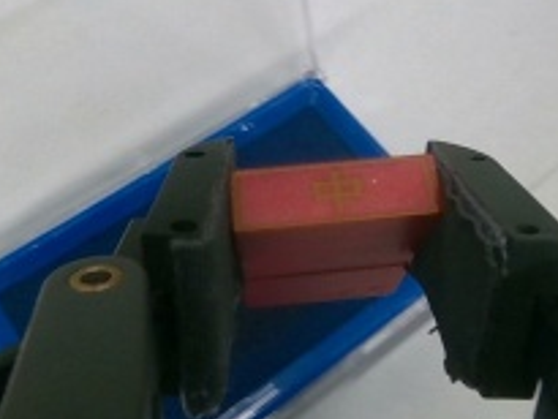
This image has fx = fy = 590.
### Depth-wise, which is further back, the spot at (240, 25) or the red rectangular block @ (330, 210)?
Checking the spot at (240, 25) against the red rectangular block @ (330, 210), the farther from the camera turns out to be the spot at (240, 25).

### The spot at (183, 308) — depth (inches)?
From the lens, the spot at (183, 308) is about 3.3 inches away.

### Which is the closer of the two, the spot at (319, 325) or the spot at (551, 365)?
Of the spot at (319, 325) and the spot at (551, 365), the shallower in depth is the spot at (551, 365).

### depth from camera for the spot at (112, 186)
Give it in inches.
The spot at (112, 186) sits 8.0 inches from the camera.

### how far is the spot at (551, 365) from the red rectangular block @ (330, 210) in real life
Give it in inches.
The segment joining the red rectangular block @ (330, 210) and the spot at (551, 365) has a length of 1.6 inches.

